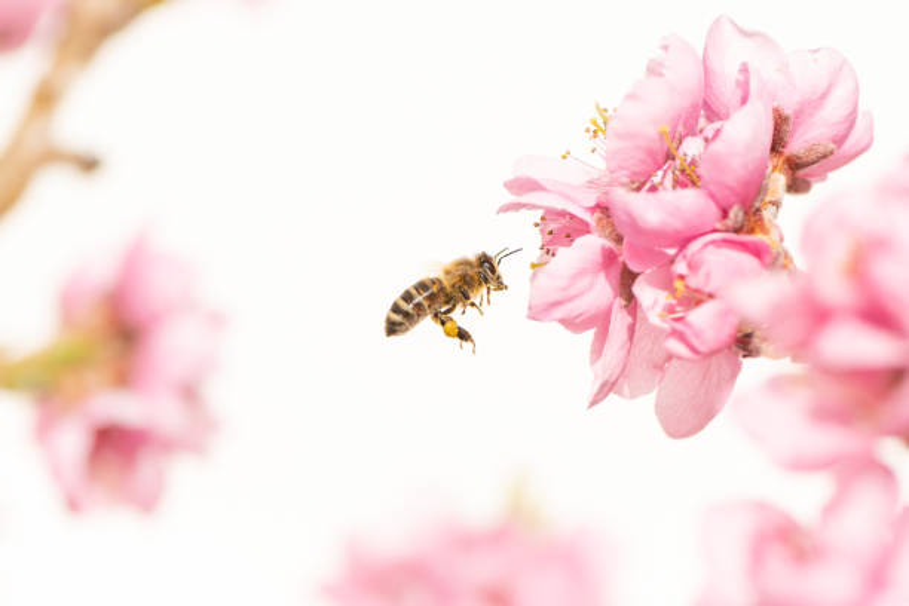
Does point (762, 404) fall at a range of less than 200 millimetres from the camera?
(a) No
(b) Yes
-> b
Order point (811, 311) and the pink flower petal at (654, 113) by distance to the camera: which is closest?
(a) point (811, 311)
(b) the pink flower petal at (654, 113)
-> a
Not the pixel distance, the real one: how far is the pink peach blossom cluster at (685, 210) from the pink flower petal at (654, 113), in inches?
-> 0.4 inches.
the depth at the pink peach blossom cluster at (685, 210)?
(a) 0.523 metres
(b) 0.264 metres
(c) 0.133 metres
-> c
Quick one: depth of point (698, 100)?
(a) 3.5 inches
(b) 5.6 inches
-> b
